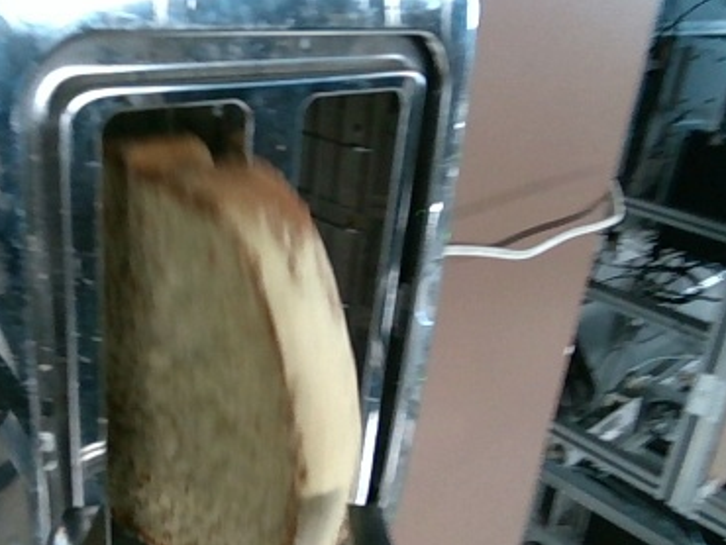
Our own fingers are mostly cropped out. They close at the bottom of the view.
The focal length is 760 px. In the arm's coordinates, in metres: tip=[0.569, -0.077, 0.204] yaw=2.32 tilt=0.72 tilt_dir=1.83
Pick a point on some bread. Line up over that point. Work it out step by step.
Bread: pixel (212, 381)
Going straight down, the gripper lands at: (185, 502)
Offset right in the image: about 0.007 m
Offset up in the image: about 0.032 m
Image right, in the arm's axes = (cos(yaw), sin(yaw)) = (cos(2.32), sin(2.32)) = (-0.681, 0.732)
Image up, in the arm's axes = (-sin(yaw), cos(yaw)) = (-0.732, -0.681)
Move = offset right * image right + offset up * image up = 0.007 * (-0.681, 0.732) + 0.032 * (-0.732, -0.681) = (-0.028, -0.017) m
Target = tip + move = (0.569, -0.077) + (-0.028, -0.017) = (0.541, -0.094) m
Length of the move = sqrt((-0.028)^2 + (-0.017)^2) = 0.033 m
Already lined up (within 0.02 m)? 0.033 >= 0.02, so no
